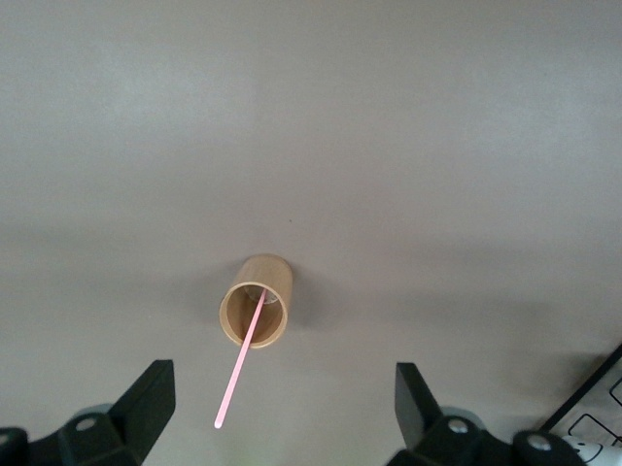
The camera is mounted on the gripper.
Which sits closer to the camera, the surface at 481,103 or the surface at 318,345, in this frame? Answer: the surface at 481,103
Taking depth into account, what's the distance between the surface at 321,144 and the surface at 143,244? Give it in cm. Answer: 29.7 cm
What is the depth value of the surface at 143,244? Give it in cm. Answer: 55.0 cm
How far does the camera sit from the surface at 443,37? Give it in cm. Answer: 48.2 cm
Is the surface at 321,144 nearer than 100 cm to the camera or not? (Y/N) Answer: Y
